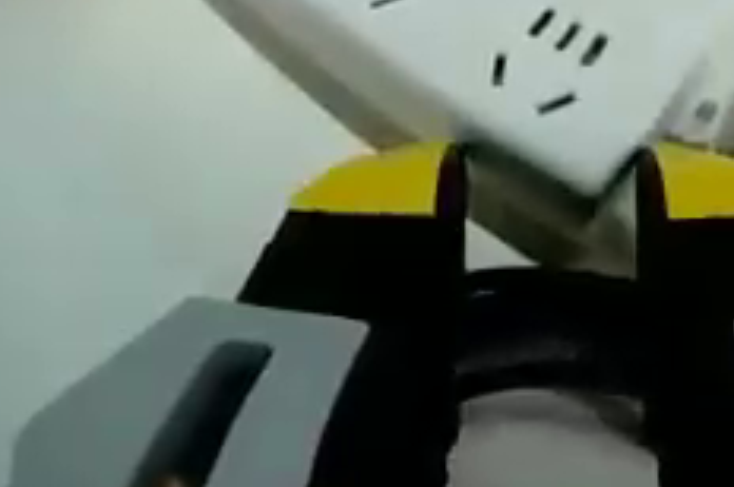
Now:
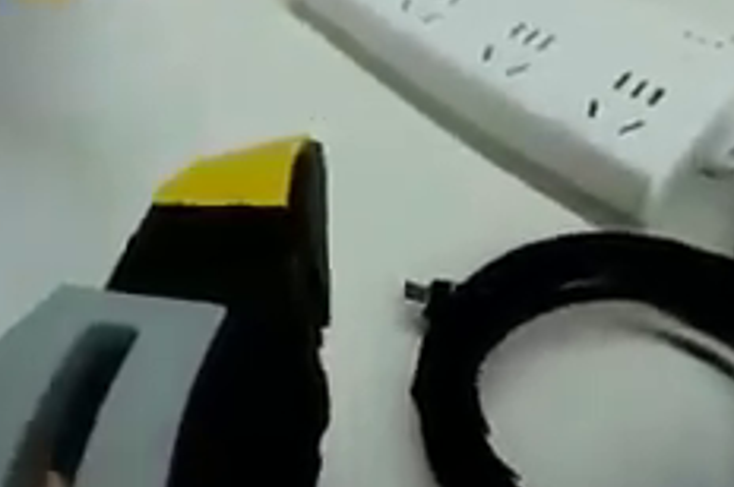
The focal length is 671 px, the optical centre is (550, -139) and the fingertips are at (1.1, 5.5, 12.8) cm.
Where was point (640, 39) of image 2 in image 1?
out of view
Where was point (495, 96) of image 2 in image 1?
[359, 46]
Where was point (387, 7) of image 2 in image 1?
out of view
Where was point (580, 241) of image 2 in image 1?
[491, 277]
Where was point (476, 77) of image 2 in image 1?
[330, 11]
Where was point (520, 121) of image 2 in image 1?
[397, 90]
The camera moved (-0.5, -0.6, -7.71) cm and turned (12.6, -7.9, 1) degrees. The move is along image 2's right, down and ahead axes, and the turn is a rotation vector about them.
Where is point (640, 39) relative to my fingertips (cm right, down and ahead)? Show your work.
In image 1: out of view, so can't triangulate
Depth by eye ≈ 22.5 cm
Right of the camera ≈ 3.1 cm
Down from the camera ≈ 6.2 cm
From the fingertips = (right, down, depth) − fingertips = (3.1, 6.2, 22.5) − (1.1, 5.5, 12.8) = (2.0, 0.7, 9.7) cm
Between the fingers? no
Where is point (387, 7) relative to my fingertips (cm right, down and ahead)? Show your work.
In image 1: out of view, so can't triangulate
Depth by eye ≈ 25.4 cm
Right of the camera ≈ -6.4 cm
Down from the camera ≈ 5.8 cm
From the fingertips = (right, down, depth) − fingertips = (-6.4, 5.8, 25.4) − (1.1, 5.5, 12.8) = (-7.5, 0.3, 12.6) cm
Between the fingers? no
